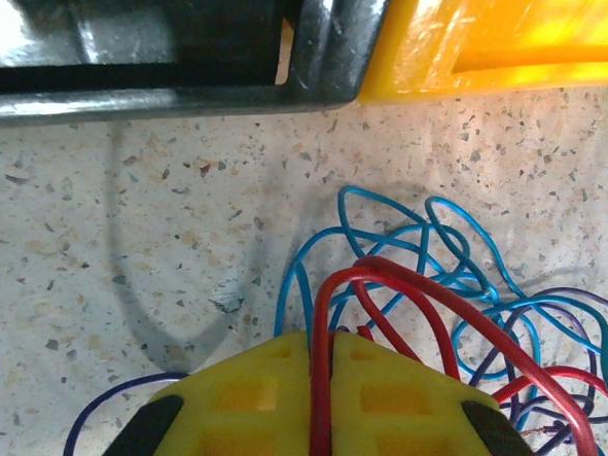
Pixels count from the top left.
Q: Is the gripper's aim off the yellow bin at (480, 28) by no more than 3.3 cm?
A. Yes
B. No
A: B. No
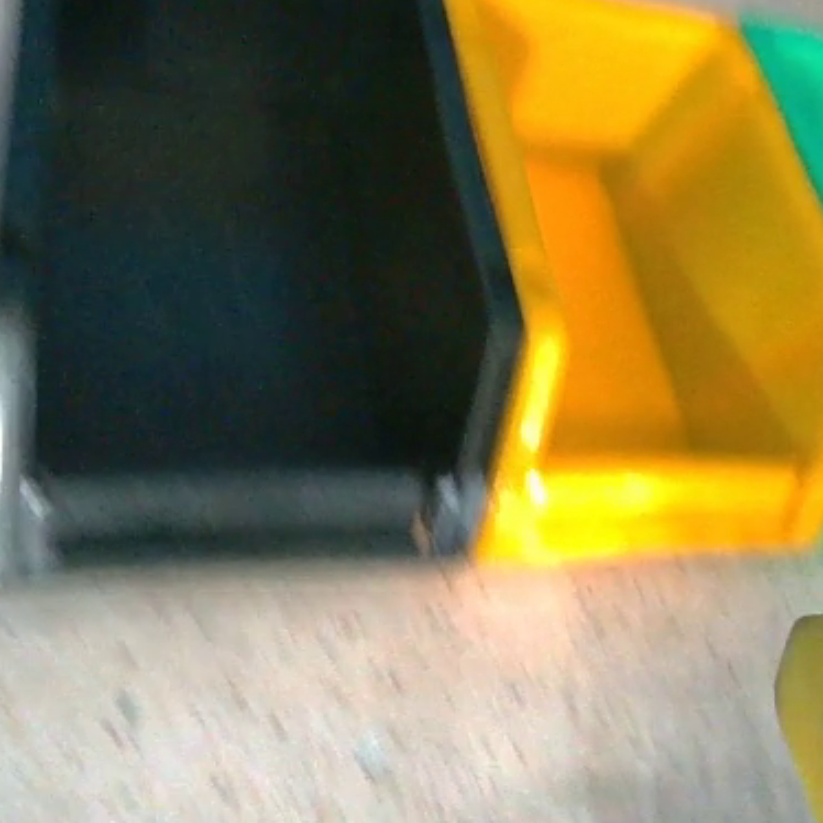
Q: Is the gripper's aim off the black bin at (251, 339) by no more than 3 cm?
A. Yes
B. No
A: B. No
